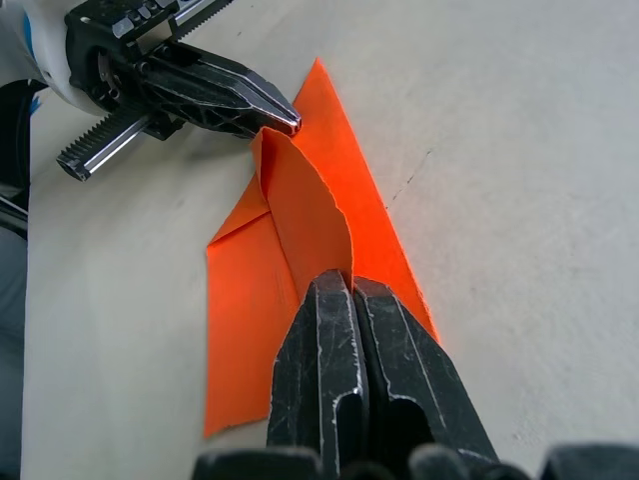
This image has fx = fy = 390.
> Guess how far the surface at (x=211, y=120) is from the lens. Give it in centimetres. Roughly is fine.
About 18 cm from the camera.
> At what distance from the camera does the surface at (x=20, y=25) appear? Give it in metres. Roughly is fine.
0.19 m from the camera.
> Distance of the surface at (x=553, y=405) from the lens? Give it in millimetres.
Maybe 88 mm.
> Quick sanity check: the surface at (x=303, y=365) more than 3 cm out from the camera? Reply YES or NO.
YES.
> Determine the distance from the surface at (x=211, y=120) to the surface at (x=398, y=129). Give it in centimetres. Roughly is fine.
They're about 9 cm apart.
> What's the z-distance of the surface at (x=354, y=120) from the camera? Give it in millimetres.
161 mm or so.
